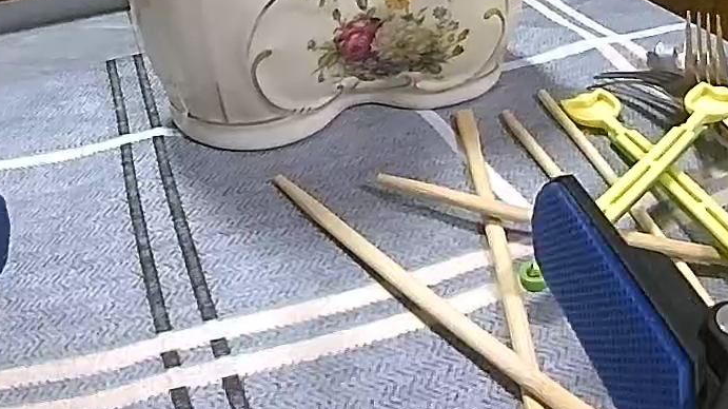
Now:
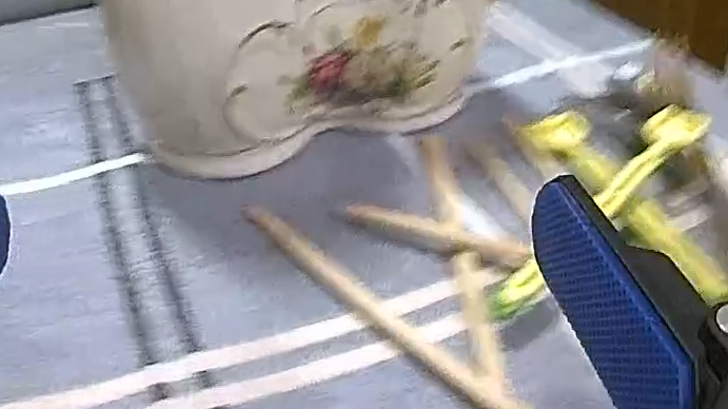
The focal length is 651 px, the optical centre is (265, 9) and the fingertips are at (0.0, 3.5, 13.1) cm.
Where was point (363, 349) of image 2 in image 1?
[388, 319]
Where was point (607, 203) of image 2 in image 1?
[639, 178]
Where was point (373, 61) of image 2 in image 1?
[405, 28]
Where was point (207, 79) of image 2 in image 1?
[232, 41]
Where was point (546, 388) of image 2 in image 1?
[575, 365]
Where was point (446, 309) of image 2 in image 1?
[477, 280]
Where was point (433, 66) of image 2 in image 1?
[466, 35]
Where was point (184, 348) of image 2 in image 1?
[201, 315]
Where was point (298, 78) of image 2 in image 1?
[327, 44]
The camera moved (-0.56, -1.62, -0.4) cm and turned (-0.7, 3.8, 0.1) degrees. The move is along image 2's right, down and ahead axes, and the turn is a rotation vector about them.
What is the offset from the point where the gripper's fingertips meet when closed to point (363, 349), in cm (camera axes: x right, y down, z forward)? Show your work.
In image 1: (388, 319)
Lens distortion: too large to triangulate
Depth ≈ 18.2 cm
Right of the camera ≈ 3.1 cm
Down from the camera ≈ 10.6 cm
From the fingertips = (right, down, depth) − fingertips = (3.1, 10.6, 18.2) − (0.0, 3.5, 13.1) = (3.1, 7.1, 5.1) cm
Between the fingers? no
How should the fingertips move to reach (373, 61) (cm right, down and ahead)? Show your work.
In image 1: (405, 28)
Lens distortion: small
With the camera's turn undone = (405, 28) rotated by (0.7, -3.8, -0.1) degrees = (360, 20)
Shift in y = 20 − 61 = -41 px
Pixels from centre = 20 − 9 = 11 px
Depth = (focal length × move down − pixels from centre × move ahead) ÷ shift = (651 × (-1.62) − 11 × (-0.4)) ÷ (-41) = (-1054.62 − (-4.4)) ÷ (-41) = -1050.22 ÷ (-41) = 25.6 cm
Right of the camera = (x − centre x) × depth ÷ focal length = (373 − 265) × 25.6 ÷ 651 = 4.2 cm
Down from the camera = (y − centre y) × depth ÷ focal length = (61 − 9) × 25.6 ÷ 651 = 2.0 cm
From the fingertips = (right, down, depth) − fingertips = (4.2, 2.0, 25.6) − (0.0, 3.5, 13.1) = (4.2, -1.5, 12.5) cm
Between the fingers? no
